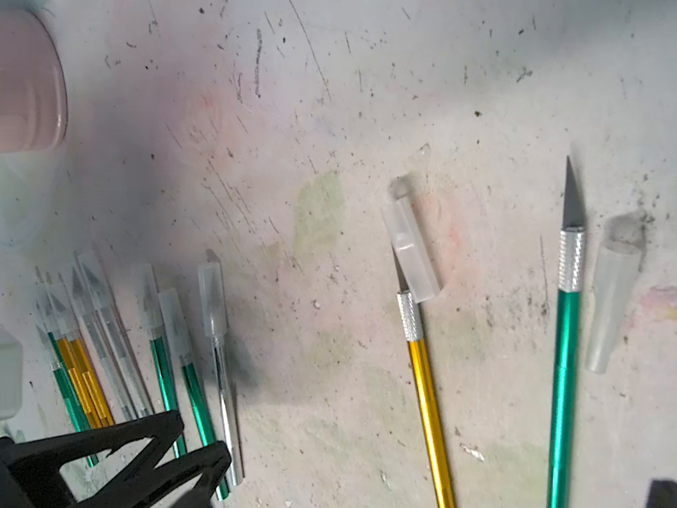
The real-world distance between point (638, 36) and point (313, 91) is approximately 134 mm.
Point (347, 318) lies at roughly 233 mm from the camera.
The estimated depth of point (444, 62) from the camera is 167 mm.
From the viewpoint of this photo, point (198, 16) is 252 mm away.
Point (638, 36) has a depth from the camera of 124 mm.
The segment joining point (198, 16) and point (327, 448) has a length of 226 mm.
